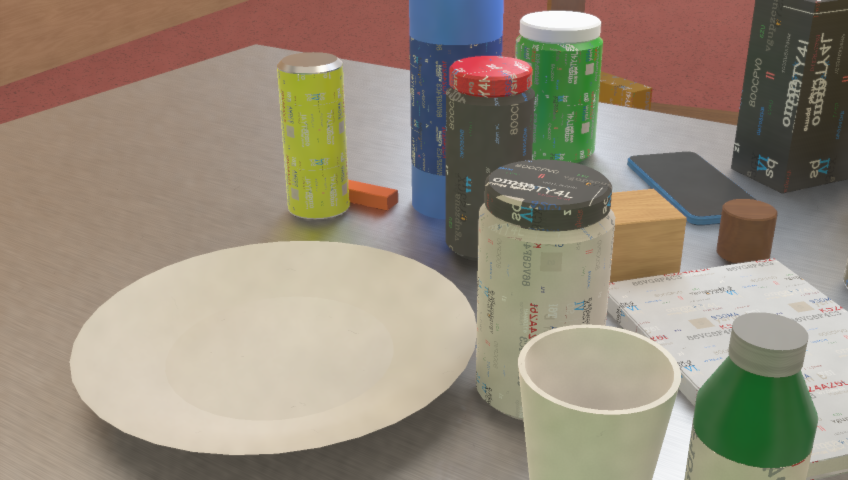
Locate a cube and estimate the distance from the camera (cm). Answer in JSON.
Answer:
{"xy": [645, 235], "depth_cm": 66.1}

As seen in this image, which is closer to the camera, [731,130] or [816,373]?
[816,373]

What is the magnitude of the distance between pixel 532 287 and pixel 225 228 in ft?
1.20

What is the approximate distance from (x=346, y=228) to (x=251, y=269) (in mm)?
118

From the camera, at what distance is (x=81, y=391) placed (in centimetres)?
53.0

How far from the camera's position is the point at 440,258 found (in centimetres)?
72.6

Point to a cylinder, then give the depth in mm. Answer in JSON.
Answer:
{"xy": [746, 231], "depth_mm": 699}

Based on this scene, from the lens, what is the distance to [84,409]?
55.2 cm

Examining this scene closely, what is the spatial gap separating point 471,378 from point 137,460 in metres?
0.20

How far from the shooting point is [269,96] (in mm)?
1114

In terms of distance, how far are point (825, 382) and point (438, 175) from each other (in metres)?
0.35

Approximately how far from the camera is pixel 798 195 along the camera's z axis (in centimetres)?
83.2

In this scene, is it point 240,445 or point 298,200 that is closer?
point 240,445

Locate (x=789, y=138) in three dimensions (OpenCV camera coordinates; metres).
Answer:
(0.320, -0.089, 0.814)

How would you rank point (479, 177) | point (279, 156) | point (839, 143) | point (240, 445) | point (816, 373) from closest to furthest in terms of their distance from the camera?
point (240, 445)
point (816, 373)
point (479, 177)
point (839, 143)
point (279, 156)

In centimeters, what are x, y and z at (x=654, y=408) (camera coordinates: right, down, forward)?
(9.8, 7.2, 39.7)

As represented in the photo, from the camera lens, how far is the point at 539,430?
0.42 meters

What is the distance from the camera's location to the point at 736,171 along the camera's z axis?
2.903 ft

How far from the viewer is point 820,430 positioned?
508 millimetres
